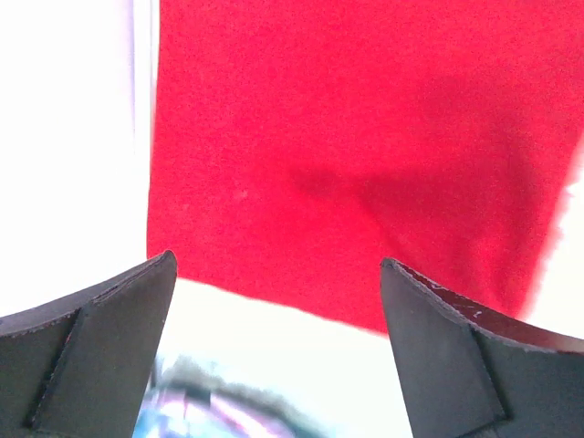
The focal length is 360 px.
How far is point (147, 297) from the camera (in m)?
0.121
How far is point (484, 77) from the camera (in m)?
0.199
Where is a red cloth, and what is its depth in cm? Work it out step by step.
Location: (338, 136)
Opposite edges: (152, 165), (568, 165)
Size in the image = 568 - 152 = 416 px
True size ≈ 27.1 cm
Depth = focal length · true size / size in the image = 360 · 27.1 / 416 = 23.5 cm
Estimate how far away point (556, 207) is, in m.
0.207
